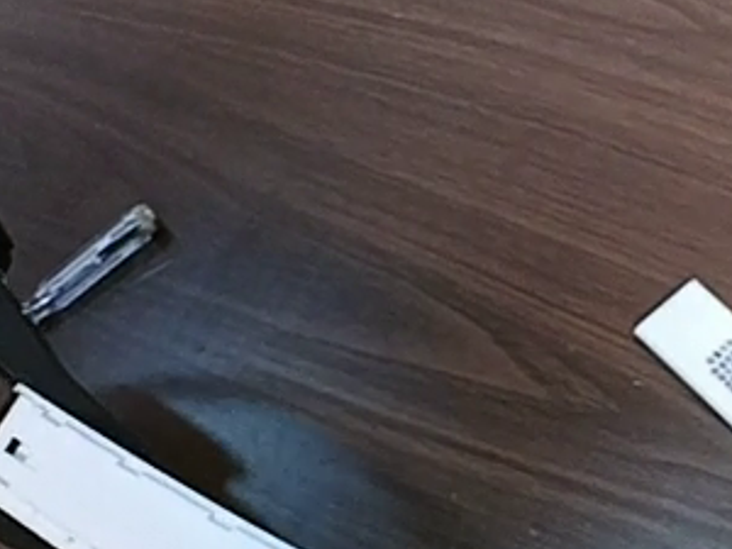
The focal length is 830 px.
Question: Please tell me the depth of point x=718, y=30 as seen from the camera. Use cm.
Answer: The camera is 32.7 centimeters from point x=718, y=30.

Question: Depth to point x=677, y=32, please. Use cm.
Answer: Close to 33.0 centimeters.

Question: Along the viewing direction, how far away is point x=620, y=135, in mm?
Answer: Close to 305 millimeters.

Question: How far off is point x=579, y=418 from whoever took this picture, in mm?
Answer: Roughly 247 millimeters from the viewpoint.

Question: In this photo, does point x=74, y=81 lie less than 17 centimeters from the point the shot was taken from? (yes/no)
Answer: no

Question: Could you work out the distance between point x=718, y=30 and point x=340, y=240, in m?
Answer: Around 0.187 meters.

